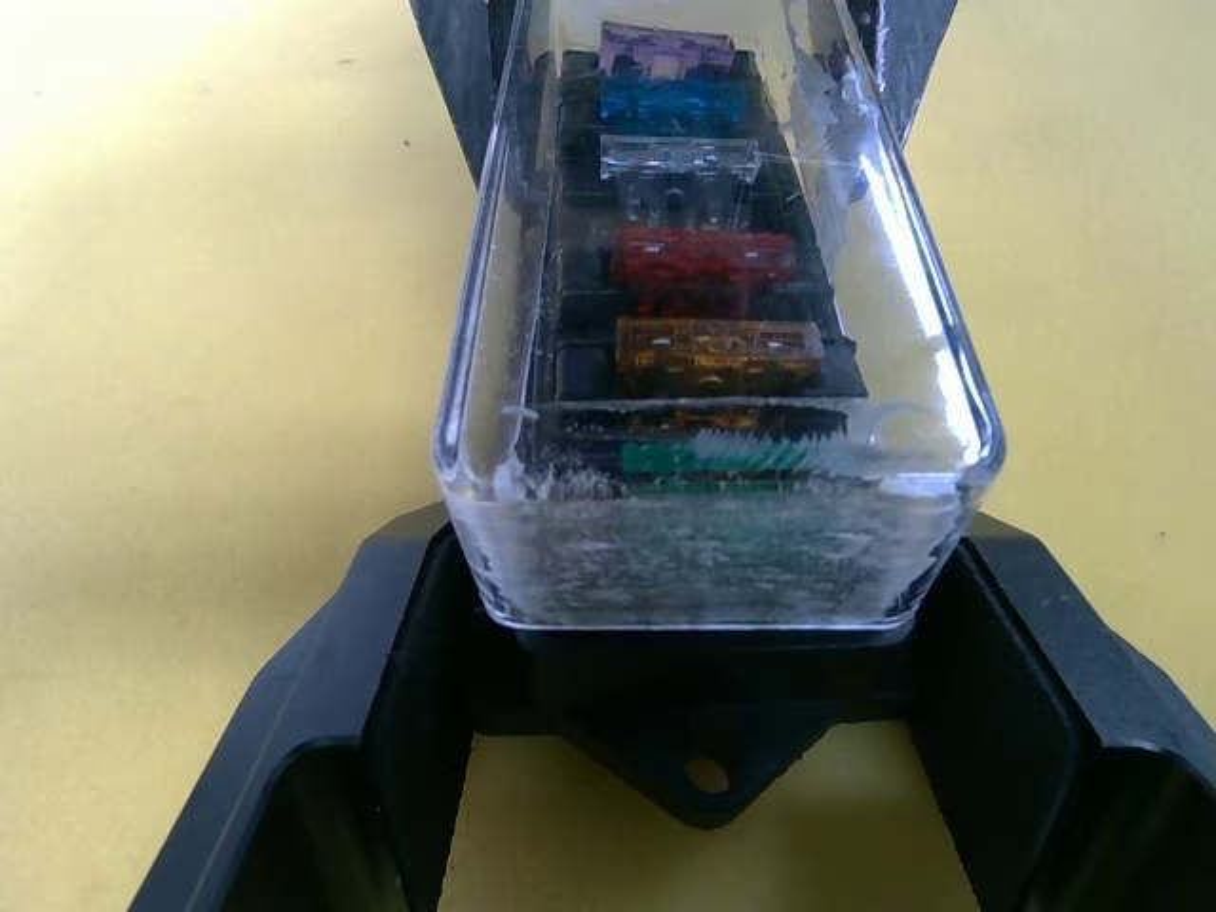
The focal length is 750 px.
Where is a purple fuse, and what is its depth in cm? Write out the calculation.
Position in the image: (639, 52)
Endpoints: (601, 47), (732, 59)
Size in the image = sqrt((732 - 601)^2 + (59 - 47)^2) = 132 px
Actual size: about 1.6 cm
Depth = focal length * actual size / size in the image = 750 * 1.6 / 132 = 9.1 cm
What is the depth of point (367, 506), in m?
0.111
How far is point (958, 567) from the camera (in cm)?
7.2
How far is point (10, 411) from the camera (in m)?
0.125
